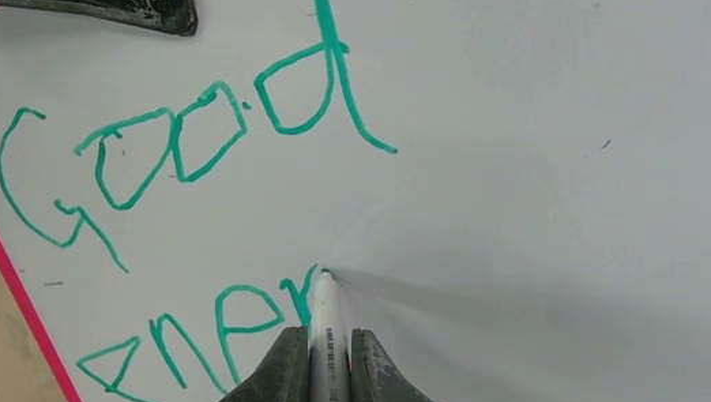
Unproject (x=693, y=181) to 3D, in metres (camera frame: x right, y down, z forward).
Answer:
(0.094, -0.005, 0.166)

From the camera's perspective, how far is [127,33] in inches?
6.97

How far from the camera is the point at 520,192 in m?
0.175

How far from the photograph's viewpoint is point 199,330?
21.2 cm

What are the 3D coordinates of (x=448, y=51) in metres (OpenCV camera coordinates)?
(0.025, -0.041, 0.165)

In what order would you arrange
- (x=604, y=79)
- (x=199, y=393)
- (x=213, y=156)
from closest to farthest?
(x=604, y=79) < (x=213, y=156) < (x=199, y=393)

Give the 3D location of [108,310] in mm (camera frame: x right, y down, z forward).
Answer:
(-92, 41, 215)

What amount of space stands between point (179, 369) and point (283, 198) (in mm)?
85

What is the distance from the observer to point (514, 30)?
16.1 cm

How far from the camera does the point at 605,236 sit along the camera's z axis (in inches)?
6.91

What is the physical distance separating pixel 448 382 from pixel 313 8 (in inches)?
5.06

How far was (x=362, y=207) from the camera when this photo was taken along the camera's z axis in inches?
7.25

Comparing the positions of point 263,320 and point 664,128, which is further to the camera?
point 263,320

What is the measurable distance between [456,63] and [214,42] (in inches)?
2.74

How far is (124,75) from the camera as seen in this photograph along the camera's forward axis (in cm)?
18.2

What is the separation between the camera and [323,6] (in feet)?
0.545

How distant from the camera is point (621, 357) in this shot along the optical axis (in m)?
0.187

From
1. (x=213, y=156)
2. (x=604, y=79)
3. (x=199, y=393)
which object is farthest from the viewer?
(x=199, y=393)

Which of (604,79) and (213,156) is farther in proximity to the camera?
(213,156)

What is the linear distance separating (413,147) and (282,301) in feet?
0.230

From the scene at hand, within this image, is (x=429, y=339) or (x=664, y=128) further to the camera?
(x=429, y=339)

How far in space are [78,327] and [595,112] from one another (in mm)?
195

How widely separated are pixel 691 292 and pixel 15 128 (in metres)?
0.220
